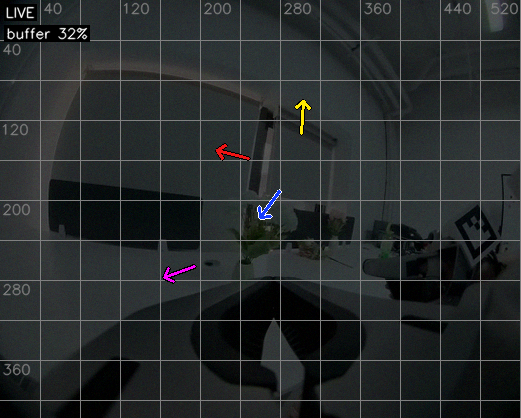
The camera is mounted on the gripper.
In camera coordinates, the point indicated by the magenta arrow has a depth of 369 millimetres.
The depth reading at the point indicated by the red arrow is 763 millimetres.
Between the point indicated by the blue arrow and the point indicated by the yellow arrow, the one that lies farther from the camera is the point indicated by the yellow arrow.
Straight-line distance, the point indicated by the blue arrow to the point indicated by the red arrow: 654 millimetres.
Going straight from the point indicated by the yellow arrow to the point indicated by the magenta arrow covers 1195 millimetres.
